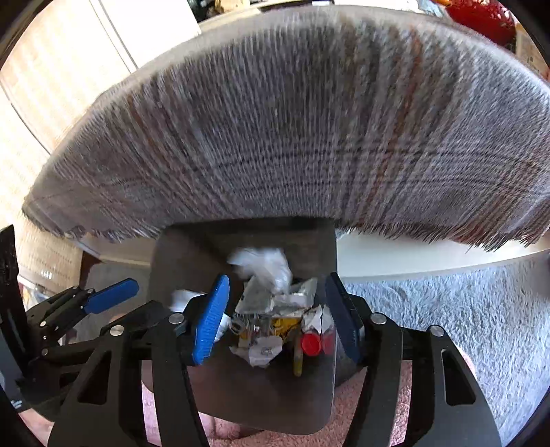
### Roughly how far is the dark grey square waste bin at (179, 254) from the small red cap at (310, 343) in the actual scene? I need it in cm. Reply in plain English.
The 3D distance between the dark grey square waste bin at (179, 254) and the small red cap at (310, 343) comes to 21.4 centimetres.

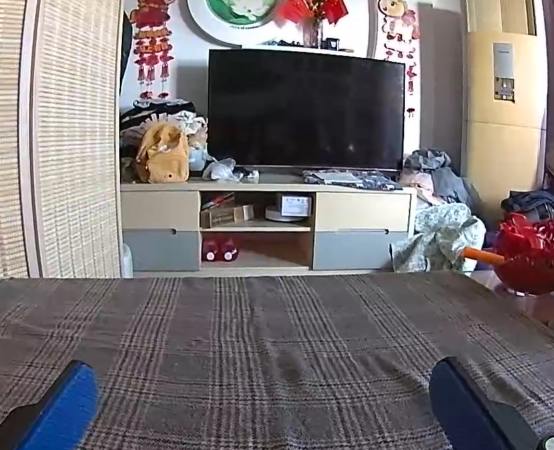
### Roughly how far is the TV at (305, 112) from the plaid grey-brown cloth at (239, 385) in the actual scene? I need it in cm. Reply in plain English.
The 3D distance between the TV at (305, 112) and the plaid grey-brown cloth at (239, 385) comes to 185.0 centimetres.

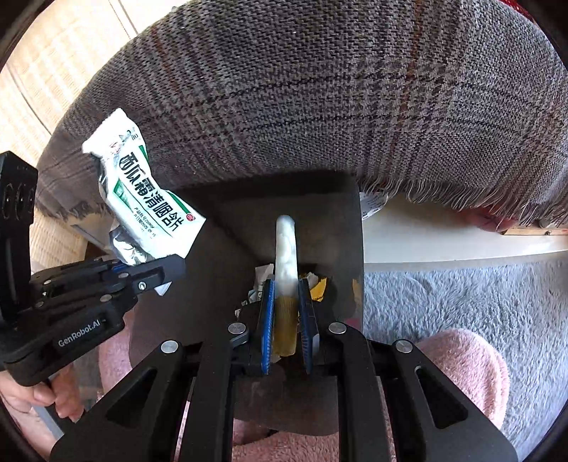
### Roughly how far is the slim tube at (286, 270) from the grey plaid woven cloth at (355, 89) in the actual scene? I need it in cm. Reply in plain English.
The 3D distance between the slim tube at (286, 270) and the grey plaid woven cloth at (355, 89) comes to 10.3 centimetres.

